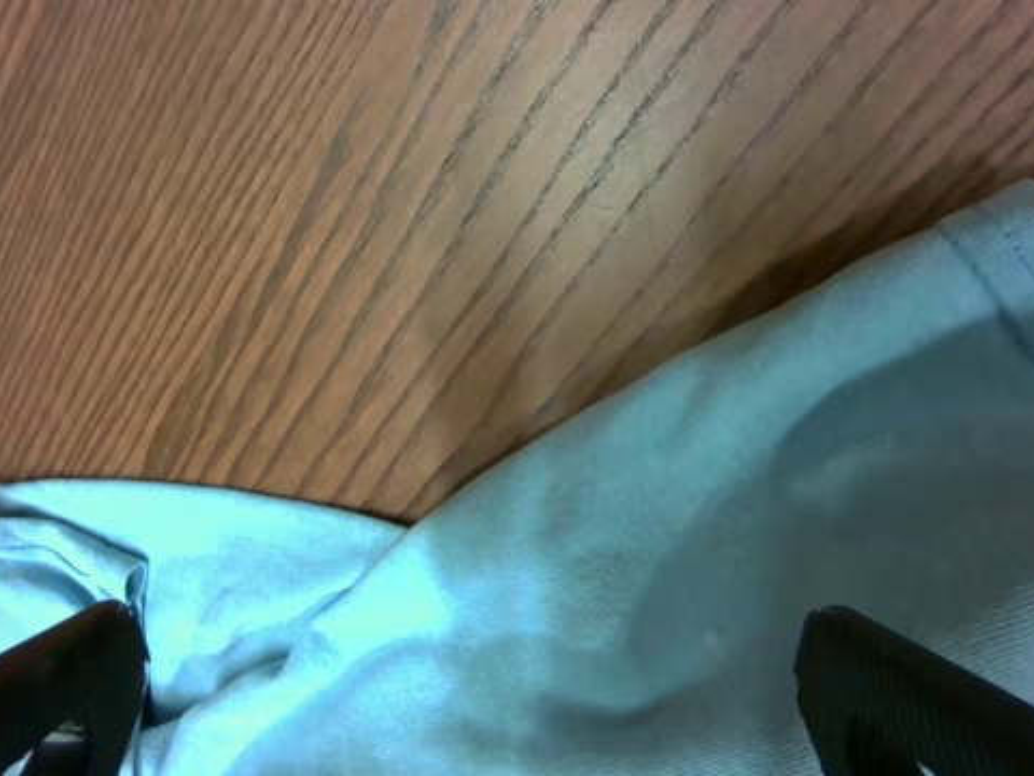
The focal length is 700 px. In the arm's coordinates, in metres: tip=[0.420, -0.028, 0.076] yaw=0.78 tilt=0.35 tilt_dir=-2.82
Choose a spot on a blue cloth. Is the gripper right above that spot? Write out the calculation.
Blue cloth: at (890, 455)
Where the gripper would land: (570, 450)
Offset right in the picture ≈ 0.064 m
Offset up in the picture ≈ 0.010 m
Picture right, in the arm's axes = (cos(yaw), sin(yaw)) = (cos(0.78), sin(0.78)) = (0.711, 0.703)
Picture up, in the arm's axes = (-sin(yaw), cos(yaw)) = (-0.703, 0.711)
Move = offset right * picture right + offset up * picture up = 0.064 * (0.711, 0.703) + 0.010 * (-0.703, 0.711) = (0.038, 0.052) m
Target = tip + move = (0.420, -0.028) + (0.038, 0.052) = (0.458, 0.024) m
Length of the move = sqrt(0.038^2 + 0.052^2) = 0.064 m
Lined up (within 0.02 m)? 0.064 >= 0.02, so no
